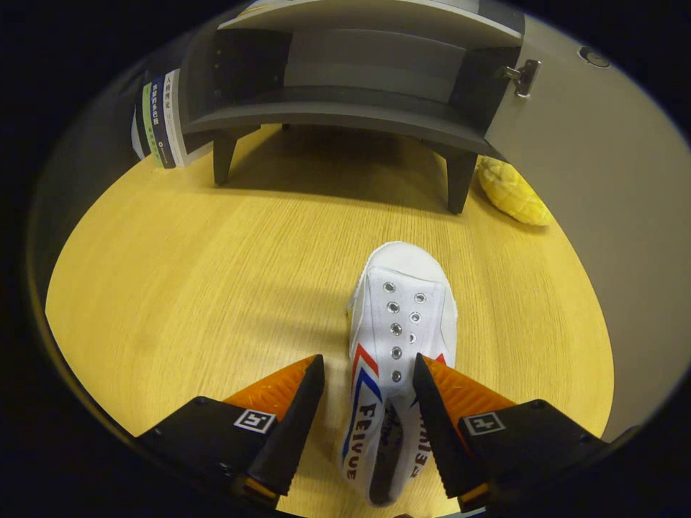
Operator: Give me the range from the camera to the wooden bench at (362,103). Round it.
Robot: 22 centimeters
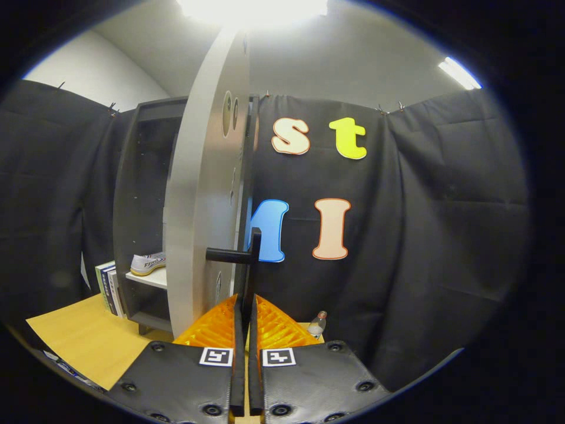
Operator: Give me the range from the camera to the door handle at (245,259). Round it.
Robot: 11 centimeters
